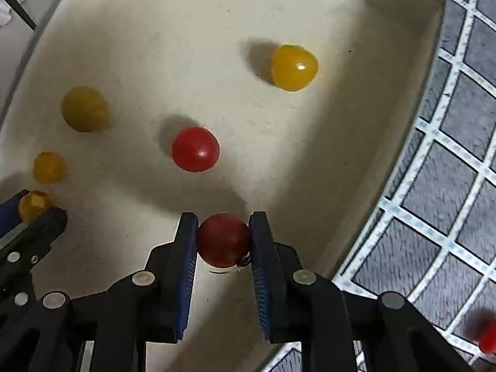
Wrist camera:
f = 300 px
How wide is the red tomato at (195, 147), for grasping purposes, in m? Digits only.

0.022

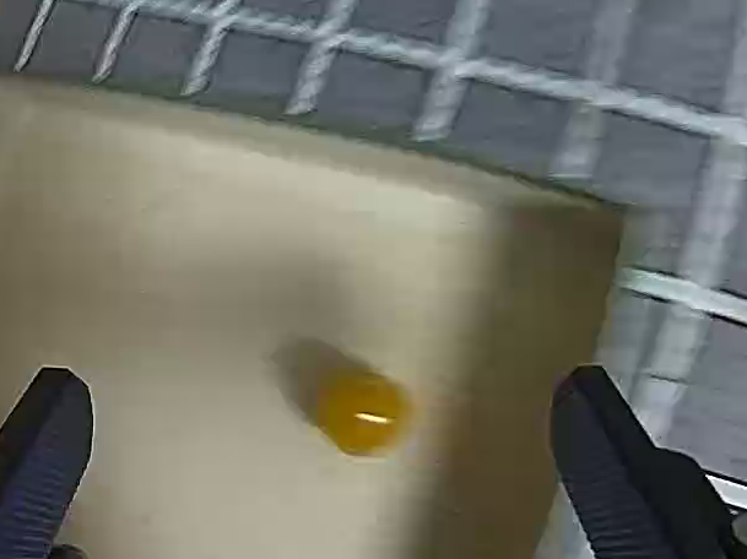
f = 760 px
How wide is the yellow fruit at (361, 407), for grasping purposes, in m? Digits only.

0.022

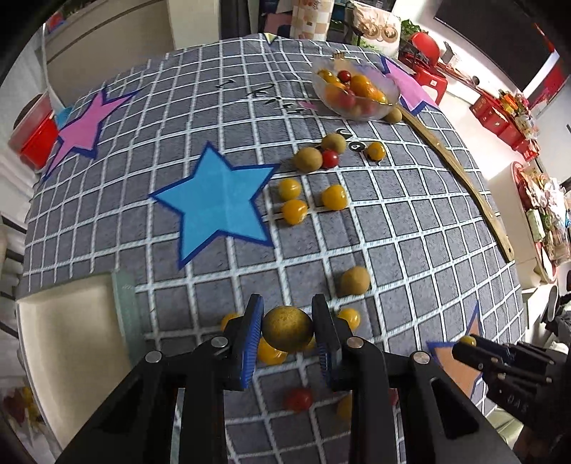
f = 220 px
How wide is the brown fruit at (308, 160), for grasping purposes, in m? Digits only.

0.027

